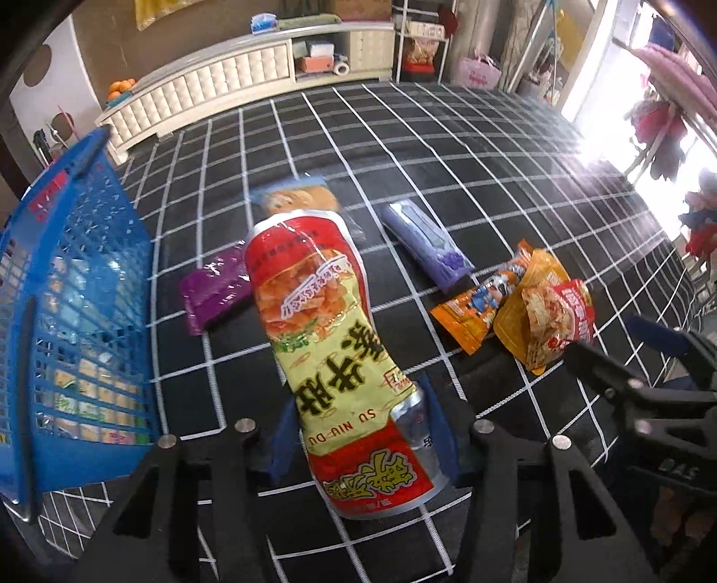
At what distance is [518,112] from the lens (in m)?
0.361

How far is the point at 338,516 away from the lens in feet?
0.413

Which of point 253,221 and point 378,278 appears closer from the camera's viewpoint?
point 378,278

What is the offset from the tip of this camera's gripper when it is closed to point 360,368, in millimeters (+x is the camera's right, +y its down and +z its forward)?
(0, -12, -39)

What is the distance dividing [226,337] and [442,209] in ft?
0.673

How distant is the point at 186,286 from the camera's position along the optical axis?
180 mm

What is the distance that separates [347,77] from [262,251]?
1636mm

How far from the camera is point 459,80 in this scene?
119.7cm

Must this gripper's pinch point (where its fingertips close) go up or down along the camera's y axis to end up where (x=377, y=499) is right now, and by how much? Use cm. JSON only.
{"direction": "down", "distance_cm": 4.4}

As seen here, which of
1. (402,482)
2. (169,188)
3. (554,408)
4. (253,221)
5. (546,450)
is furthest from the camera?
(169,188)

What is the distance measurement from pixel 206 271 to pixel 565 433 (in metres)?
0.299

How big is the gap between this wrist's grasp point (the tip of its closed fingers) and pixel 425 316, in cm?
7.3

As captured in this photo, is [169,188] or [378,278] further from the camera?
[169,188]

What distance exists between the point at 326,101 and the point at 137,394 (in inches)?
16.44

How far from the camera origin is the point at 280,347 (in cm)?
9.8

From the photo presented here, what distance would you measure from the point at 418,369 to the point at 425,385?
0.069 meters

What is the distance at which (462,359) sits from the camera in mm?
172

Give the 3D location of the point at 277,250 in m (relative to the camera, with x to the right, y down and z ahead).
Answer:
(-0.035, -0.020, 0.107)

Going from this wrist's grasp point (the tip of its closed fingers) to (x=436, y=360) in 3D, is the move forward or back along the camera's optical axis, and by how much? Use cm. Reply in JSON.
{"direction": "forward", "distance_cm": 4.1}

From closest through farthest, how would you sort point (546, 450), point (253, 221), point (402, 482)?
point (546, 450)
point (402, 482)
point (253, 221)

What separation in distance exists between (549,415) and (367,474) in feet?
0.490

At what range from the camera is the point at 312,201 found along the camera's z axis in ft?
0.646

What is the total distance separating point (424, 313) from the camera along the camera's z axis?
0.610 feet

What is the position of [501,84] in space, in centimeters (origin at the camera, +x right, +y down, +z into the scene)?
(89.2, -139.3, 118.0)

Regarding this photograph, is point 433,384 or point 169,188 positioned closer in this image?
point 433,384

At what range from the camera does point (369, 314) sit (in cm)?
11.5

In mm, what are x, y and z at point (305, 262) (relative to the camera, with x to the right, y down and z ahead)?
(-22, -15, 105)
